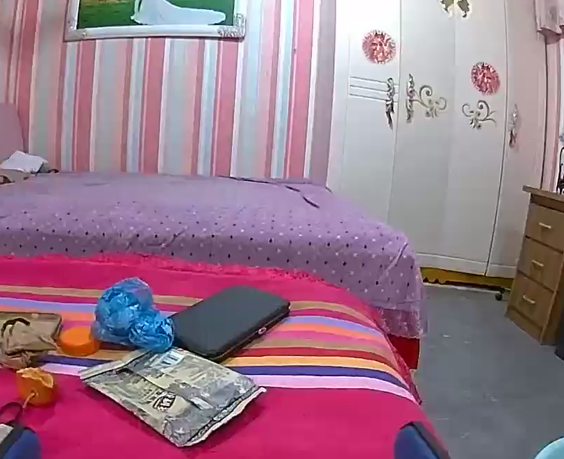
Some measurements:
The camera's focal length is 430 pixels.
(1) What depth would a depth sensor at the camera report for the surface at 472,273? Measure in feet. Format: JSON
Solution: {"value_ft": 8.8}
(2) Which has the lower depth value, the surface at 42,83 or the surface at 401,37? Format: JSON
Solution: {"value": "surface at 401,37"}
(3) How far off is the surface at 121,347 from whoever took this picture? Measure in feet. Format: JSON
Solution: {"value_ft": 1.2}
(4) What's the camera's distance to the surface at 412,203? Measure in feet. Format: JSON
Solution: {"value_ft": 8.4}
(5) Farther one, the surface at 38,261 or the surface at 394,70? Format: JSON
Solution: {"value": "surface at 394,70"}
